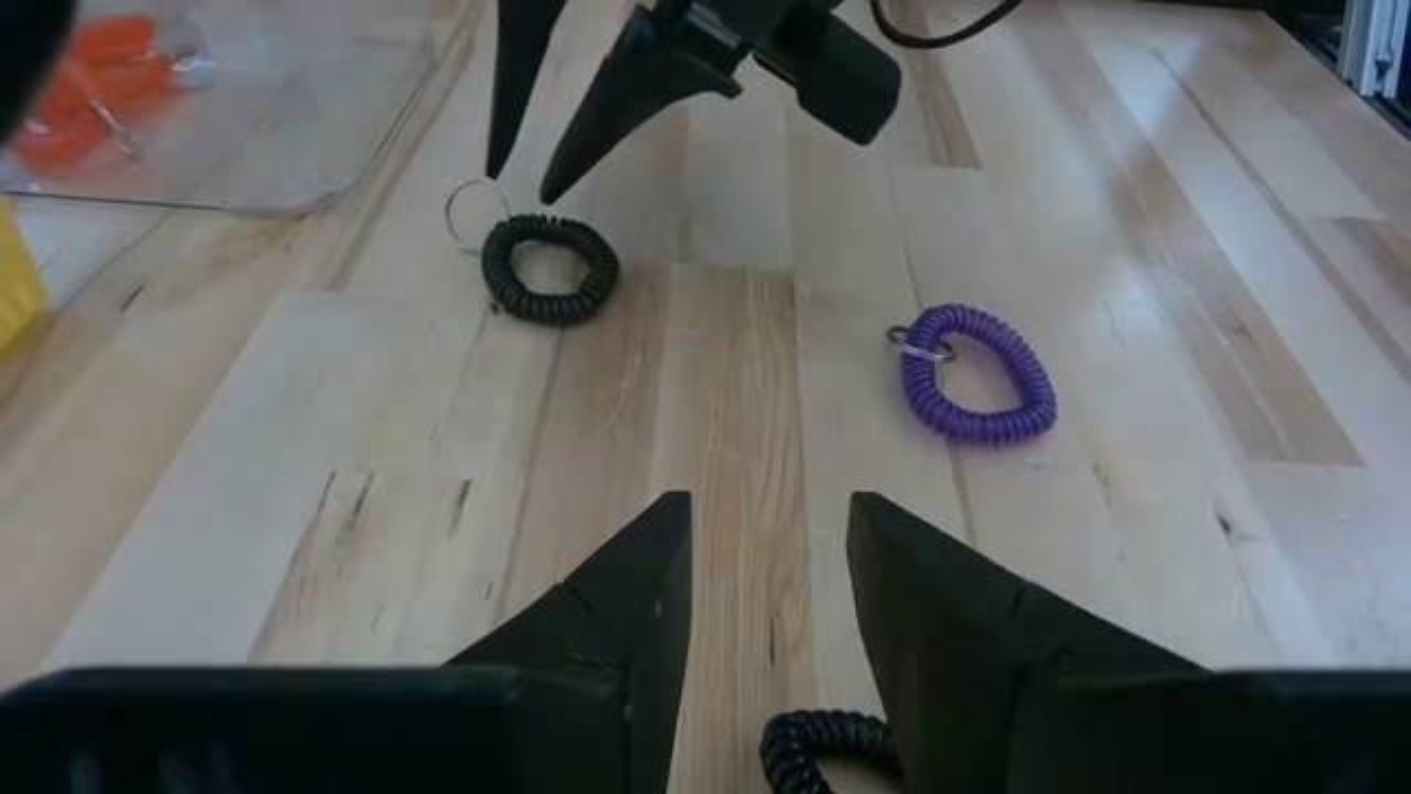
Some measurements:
- From the camera's angle, does the purple spring keychain head right if it's pushed away from the black coil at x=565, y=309?
[A] no
[B] yes
- [B] yes
- If this photo were mirrored left-to-right, would the purple spring keychain then appear to the right of the black coil?
[A] yes
[B] no
- [B] no
